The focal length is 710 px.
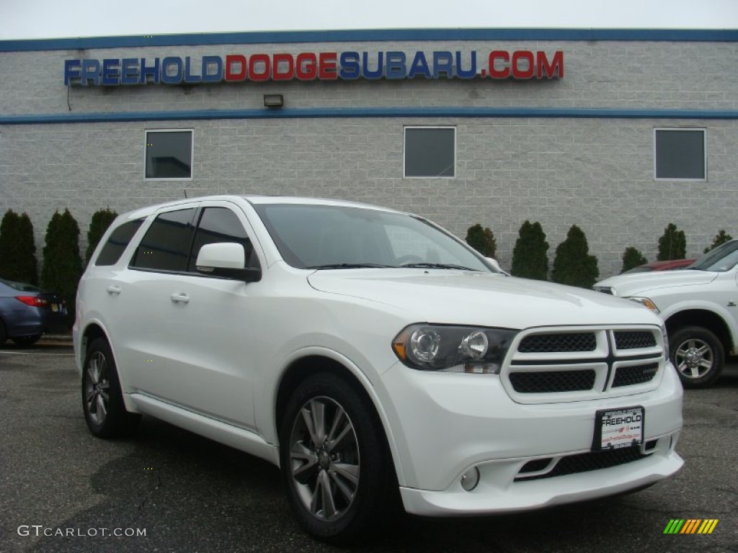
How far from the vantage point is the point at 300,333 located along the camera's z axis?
132 inches

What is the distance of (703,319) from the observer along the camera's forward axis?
26.3ft

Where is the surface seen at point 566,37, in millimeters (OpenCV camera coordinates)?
(4110, -4982, 14711)

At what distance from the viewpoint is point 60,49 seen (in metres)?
15.8

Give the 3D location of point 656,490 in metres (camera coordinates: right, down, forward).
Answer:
(1.66, 1.24, 4.07)

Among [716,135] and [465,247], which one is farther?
[716,135]

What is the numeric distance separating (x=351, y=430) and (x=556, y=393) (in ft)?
2.93

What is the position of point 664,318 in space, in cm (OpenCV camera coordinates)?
(325, 46, 777)

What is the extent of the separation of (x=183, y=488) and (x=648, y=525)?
2550 millimetres

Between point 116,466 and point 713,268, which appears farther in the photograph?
point 713,268

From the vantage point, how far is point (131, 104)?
51.0 feet

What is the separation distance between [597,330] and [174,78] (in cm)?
1395

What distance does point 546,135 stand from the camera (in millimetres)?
14586

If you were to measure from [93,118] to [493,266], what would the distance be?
522 inches

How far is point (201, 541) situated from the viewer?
3.29m

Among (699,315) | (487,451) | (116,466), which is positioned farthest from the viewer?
(699,315)

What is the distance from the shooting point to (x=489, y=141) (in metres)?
14.7

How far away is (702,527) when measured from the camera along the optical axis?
3480 mm

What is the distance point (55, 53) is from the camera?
1579 centimetres

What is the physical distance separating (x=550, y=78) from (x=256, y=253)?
1215cm

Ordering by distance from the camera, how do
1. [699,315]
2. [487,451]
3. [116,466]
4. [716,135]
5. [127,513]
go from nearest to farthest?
[487,451]
[127,513]
[116,466]
[699,315]
[716,135]

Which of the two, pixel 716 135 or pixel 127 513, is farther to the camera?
pixel 716 135

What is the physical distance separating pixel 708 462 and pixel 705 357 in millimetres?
3577
